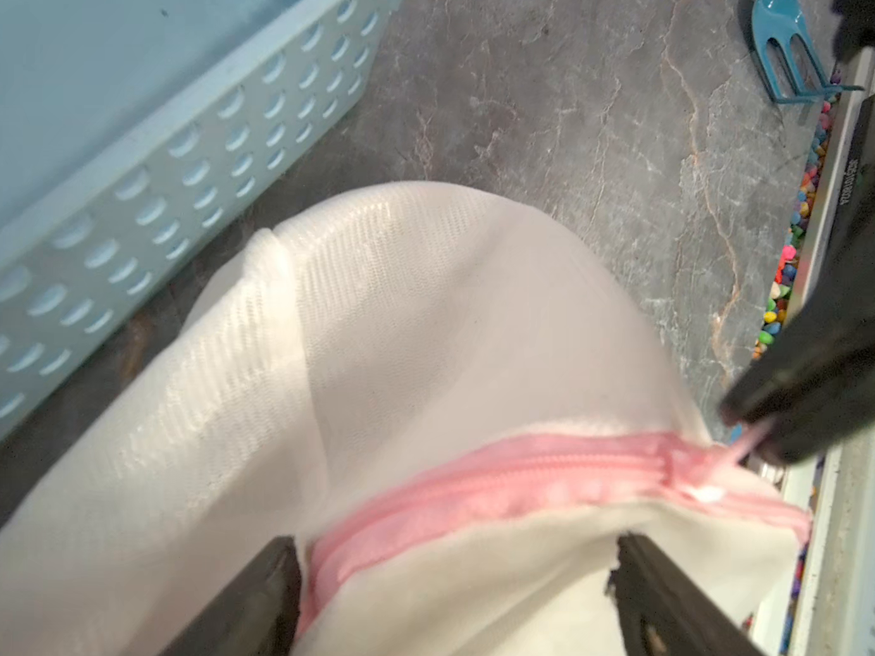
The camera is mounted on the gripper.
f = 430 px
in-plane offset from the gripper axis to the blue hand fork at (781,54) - 9.6 inches right, 4.3 inches up
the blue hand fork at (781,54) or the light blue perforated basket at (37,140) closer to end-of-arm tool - The light blue perforated basket
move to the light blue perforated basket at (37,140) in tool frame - 5.7 inches left, 2.9 inches up, 3.8 inches forward
